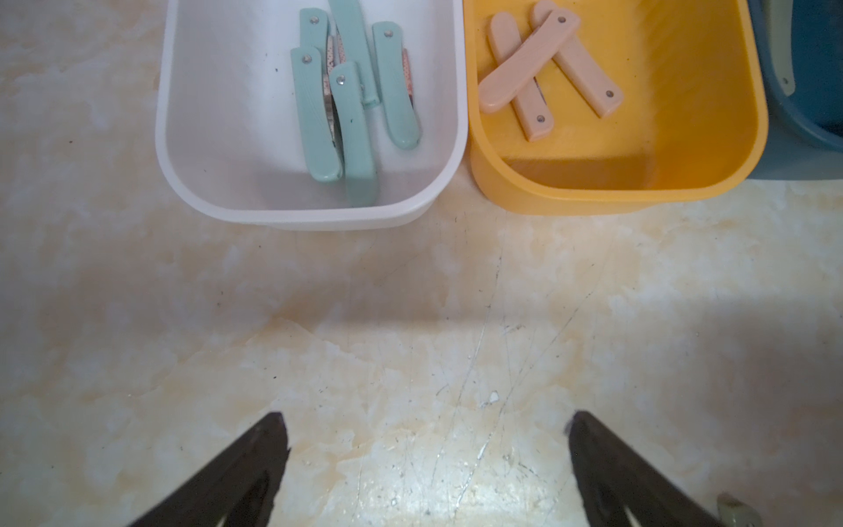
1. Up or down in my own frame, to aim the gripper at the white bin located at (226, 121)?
Up
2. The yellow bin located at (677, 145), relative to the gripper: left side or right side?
Right
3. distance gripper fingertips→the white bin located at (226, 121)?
Approx. 8.4 in
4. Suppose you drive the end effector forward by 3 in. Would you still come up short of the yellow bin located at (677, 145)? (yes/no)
Yes
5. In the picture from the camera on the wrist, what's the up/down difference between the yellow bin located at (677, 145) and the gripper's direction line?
Up 2.5 in
